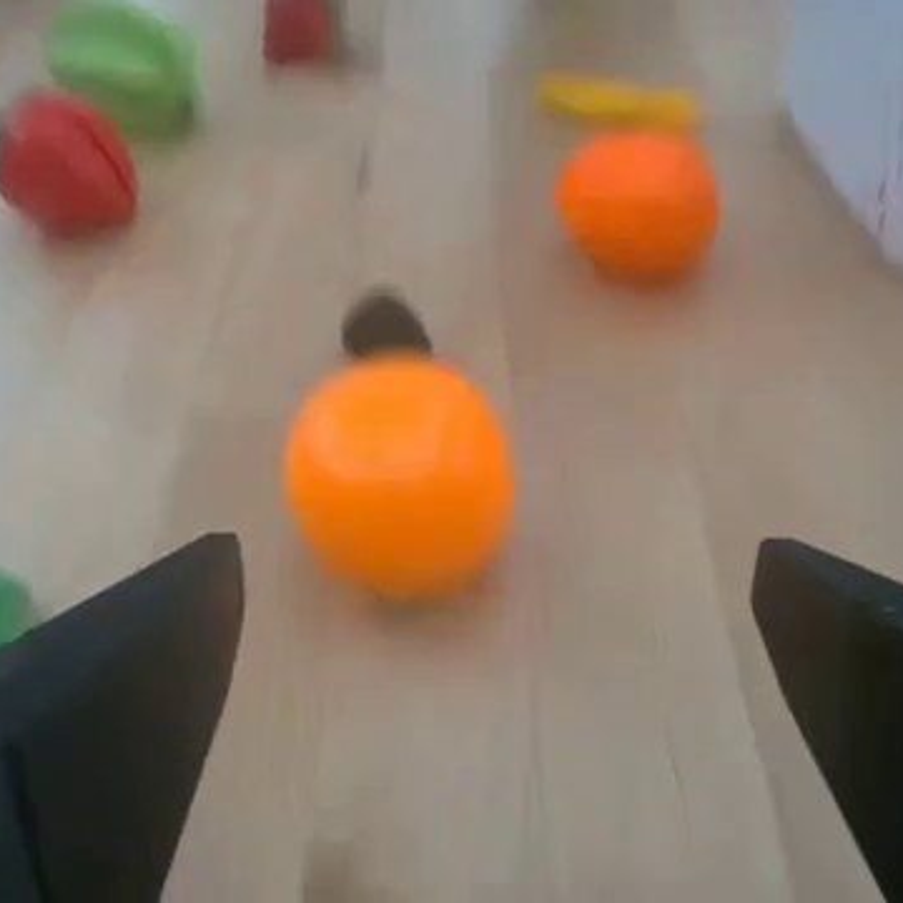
TCP correction for the green ball at <119, 51> (mm; use signs: + is right and down) ... -134, -87
L/R of the orange fruit at <397, 462> w.r.t. gripper ... left
the green ball at <119, 51> camera depth (mm) ... 318
